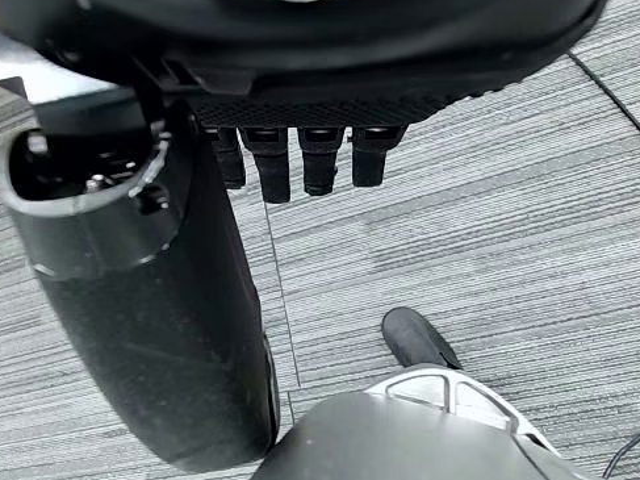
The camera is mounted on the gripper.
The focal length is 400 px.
Q1. The point at x=548, y=222 farther than the point at x=138, y=258 by (cm)?
A1. The point at x=548, y=222 is 53.4 cm farther back.

Q2. Distance of the point at x=614, y=208 from camera < 90 cm? (Y/N)
A2. Y

Q3. Compare the depth of the point at x=218, y=314 and the point at x=392, y=321; which is closer to the camera?
A3. The point at x=218, y=314 is nearer the lens.

Q4. which one closer to camera, the point at x=71, y=72 or the point at x=301, y=455?
A4. The point at x=71, y=72, I think.

